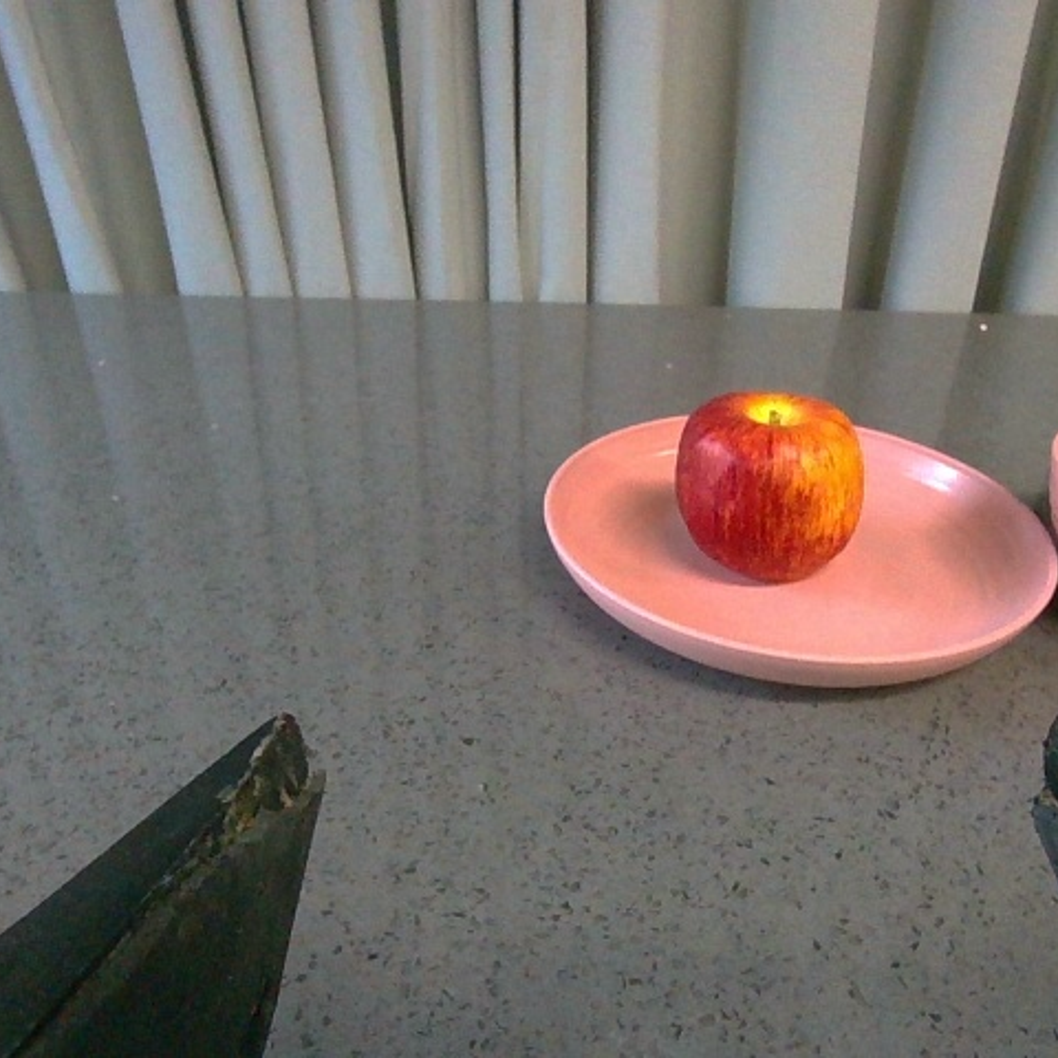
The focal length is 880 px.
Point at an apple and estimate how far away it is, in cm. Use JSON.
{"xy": [772, 483], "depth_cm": 30.9}
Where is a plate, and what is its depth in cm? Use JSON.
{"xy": [935, 596], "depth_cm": 33.3}
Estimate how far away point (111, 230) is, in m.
0.715
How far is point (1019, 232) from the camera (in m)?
0.705
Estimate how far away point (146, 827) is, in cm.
7.9
